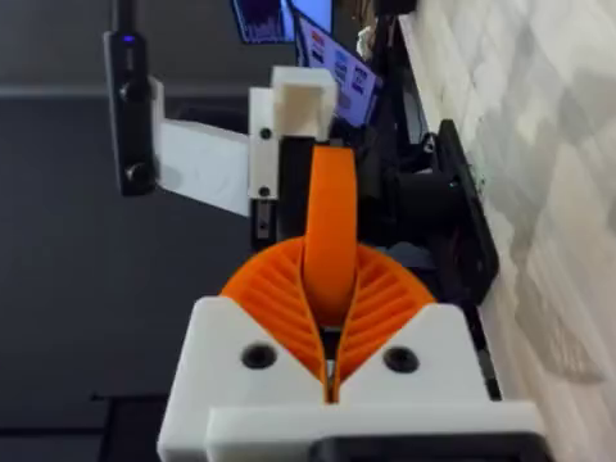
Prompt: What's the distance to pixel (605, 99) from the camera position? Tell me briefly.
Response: 0.25m or so.

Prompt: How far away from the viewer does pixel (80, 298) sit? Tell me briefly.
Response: Somewhere near 2.47m.

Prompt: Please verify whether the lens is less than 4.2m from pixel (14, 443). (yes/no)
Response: Yes.

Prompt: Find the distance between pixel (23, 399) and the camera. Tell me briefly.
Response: Depth: 2.19m.

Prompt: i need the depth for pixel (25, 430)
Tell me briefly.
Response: Looks like 2.11m.

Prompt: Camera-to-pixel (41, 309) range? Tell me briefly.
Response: Estimated at 2.44m.

